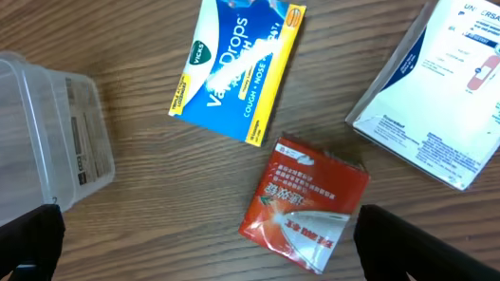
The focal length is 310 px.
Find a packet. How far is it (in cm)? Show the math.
Pixel: (312, 186)
Opposite edges: (279, 253), (326, 153)
Size in the image = sqrt((326 - 279)^2 + (253 - 153)^2) = 110 px
Actual size ≈ 8.6 cm
Depth = focal length * actual size / size in the image = 310 * 8.6 / 110 = 24.2 cm
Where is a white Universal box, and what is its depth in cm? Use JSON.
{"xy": [432, 110], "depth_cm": 20.1}
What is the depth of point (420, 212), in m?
0.24
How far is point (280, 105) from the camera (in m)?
0.26
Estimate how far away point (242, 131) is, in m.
0.24
